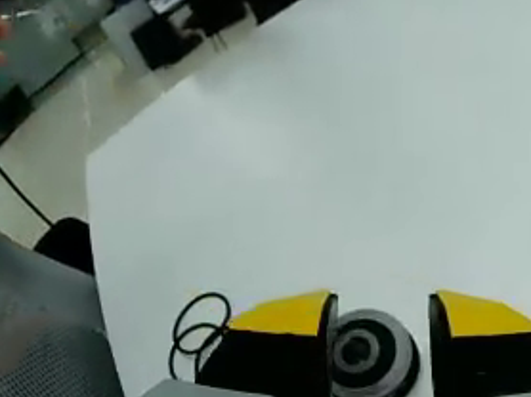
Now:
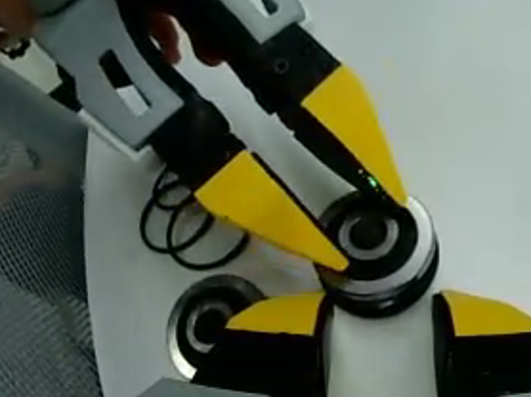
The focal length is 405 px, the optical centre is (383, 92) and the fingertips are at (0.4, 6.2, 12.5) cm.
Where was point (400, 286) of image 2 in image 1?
[387, 393]
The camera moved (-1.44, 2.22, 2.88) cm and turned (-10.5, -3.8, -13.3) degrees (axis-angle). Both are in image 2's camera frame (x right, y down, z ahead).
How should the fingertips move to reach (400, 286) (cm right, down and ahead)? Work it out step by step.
Same point in image 1: (387, 393)
Lens distortion: too large to triangulate
Estimated depth ≈ 11.4 cm
Right of the camera ≈ 0.5 cm
Down from the camera ≈ 5.9 cm
Offset = (right, down, depth) − fingertips = (0.5, 5.9, 11.4) − (0.4, 6.2, 12.5) = (0.1, -0.3, -1.1) cm
Between the fingers? yes
